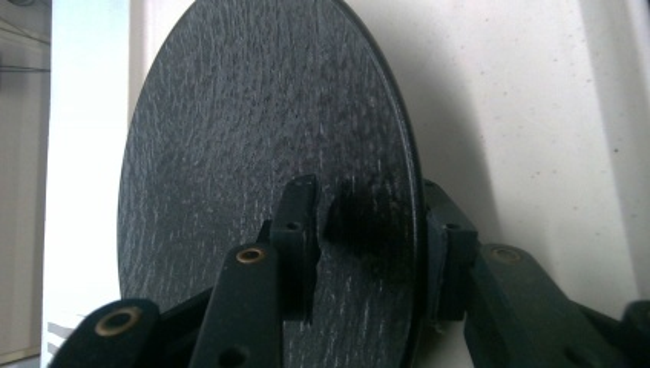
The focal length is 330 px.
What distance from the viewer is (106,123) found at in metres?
0.312

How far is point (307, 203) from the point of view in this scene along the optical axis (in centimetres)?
8.6

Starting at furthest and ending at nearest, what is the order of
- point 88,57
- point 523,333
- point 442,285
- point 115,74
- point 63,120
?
point 63,120 → point 88,57 → point 115,74 → point 442,285 → point 523,333

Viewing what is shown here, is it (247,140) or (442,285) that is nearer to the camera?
(442,285)

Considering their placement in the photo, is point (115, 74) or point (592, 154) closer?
point (592, 154)

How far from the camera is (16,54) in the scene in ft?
4.182

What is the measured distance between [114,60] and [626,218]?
0.375m

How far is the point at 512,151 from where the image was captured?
9.3cm

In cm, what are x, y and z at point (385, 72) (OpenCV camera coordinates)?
(1.5, -2.8, 8.4)

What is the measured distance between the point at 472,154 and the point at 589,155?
0.091 ft

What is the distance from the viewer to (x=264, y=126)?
12.5 centimetres

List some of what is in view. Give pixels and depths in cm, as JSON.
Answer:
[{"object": "plate", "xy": [253, 138], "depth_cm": 13.0}]

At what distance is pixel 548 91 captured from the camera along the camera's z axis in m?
0.088

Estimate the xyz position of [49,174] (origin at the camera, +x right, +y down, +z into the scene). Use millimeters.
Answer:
(-371, -14, 444)

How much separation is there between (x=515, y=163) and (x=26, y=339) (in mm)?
1593

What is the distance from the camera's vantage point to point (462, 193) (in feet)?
0.329

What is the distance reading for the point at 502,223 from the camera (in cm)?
9.3

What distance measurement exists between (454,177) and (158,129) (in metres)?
0.162
